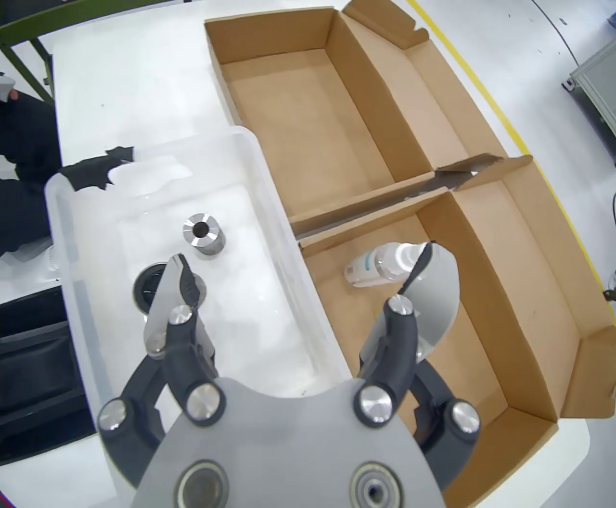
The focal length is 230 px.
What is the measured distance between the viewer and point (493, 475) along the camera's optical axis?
21.6 centimetres

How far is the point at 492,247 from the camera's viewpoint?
277mm

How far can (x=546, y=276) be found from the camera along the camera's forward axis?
1.107ft

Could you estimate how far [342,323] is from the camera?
292 mm

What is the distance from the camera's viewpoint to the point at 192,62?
14.19 inches

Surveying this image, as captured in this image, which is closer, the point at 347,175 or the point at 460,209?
the point at 460,209

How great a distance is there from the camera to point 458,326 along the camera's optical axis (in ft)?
1.018

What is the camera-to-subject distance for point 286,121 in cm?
35.2

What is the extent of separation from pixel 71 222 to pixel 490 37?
8.599 feet

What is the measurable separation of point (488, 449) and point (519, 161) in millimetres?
403

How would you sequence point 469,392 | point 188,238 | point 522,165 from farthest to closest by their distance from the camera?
point 522,165, point 469,392, point 188,238

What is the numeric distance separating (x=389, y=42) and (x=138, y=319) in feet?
2.026

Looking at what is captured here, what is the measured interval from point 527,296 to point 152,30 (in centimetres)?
71.3

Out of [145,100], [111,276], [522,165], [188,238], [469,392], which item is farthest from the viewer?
[522,165]

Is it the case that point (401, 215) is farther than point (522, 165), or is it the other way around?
point (522, 165)

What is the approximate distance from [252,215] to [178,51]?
1.041 ft

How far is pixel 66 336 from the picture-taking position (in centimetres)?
50.0

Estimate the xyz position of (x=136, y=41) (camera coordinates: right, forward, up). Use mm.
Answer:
(-274, 356, 342)

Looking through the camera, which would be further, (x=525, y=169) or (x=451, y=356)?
(x=525, y=169)

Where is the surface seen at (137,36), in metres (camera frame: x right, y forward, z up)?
(-0.275, 0.358, 0.354)

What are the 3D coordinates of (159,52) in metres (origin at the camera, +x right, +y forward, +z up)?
(-0.232, 0.356, 0.319)

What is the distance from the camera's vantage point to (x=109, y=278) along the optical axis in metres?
0.266

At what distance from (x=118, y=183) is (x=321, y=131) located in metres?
0.278
